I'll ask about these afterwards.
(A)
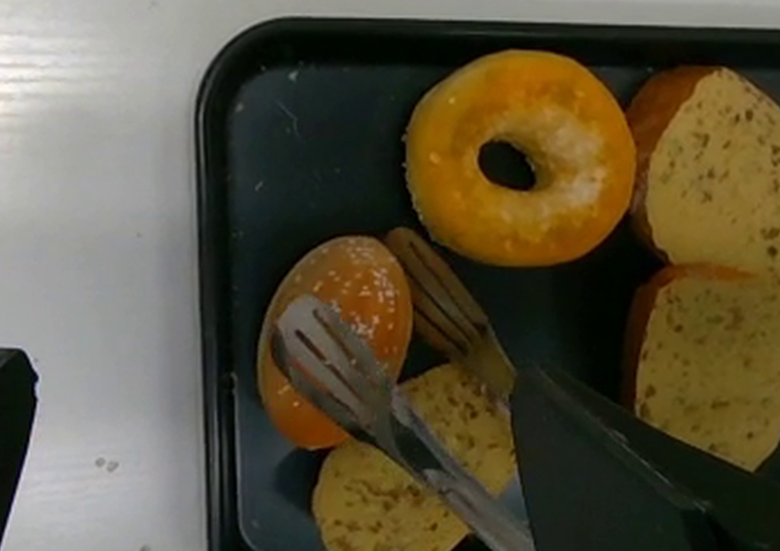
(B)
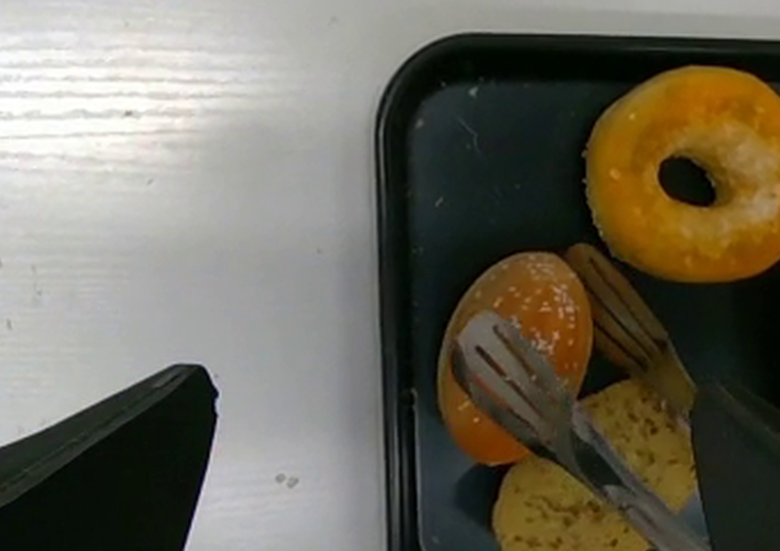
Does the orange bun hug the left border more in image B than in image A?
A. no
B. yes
A.
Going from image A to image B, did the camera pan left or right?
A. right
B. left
B.
